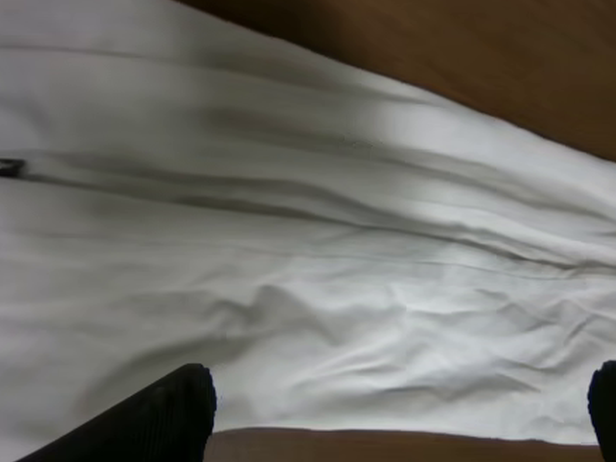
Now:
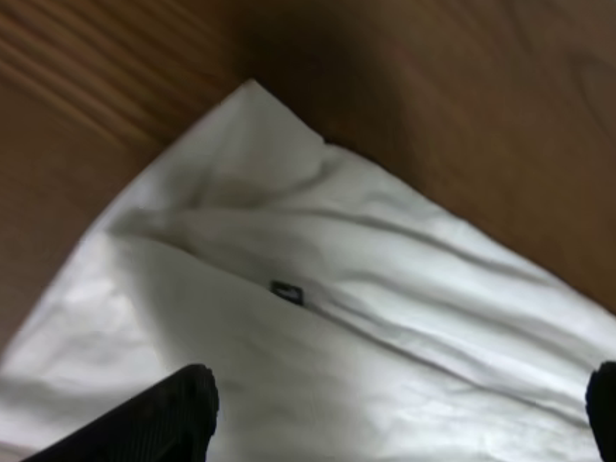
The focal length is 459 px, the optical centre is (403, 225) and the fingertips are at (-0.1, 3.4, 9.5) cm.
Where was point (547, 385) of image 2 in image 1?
[459, 221]
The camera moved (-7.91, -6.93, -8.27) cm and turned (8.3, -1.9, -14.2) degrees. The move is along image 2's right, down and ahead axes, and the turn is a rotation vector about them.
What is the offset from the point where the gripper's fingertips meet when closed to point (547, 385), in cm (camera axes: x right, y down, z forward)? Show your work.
In image 1: (459, 221)
Lens distortion: small
Corrected for the turn = (459, 221) rotated by (-8.3, 1.9, 14.2) degrees = (466, 303)
Disparity in y = 303 - 385 = -82 px
Pixels from centre = 303 - 225 = 78 px
Depth = (focal length * move down - pixels from centre * move ahead) / disparity = (459 * (-6.93) - 78 * (-8.27)) / (-82) = (-3180.87 - (-645.06)) / (-82) = -2535.81 / (-82) = 30.9 cm
Right of the camera = (x - centre x) * depth / focal length = (547 - 403) * 30.9 / 459 = 9.7 cm
Down from the camera = (y - centre y) * depth / focal length = (385 - 225) * 30.9 / 459 = 10.8 cm
From the fingertips = (right, down, depth) - fingertips = (9.7, 10.8, 30.9) - (-0.1, 3.4, 9.5) = (9.8, 7.4, 21.4) cm
If I closed now, would that point be between the fingertips? no
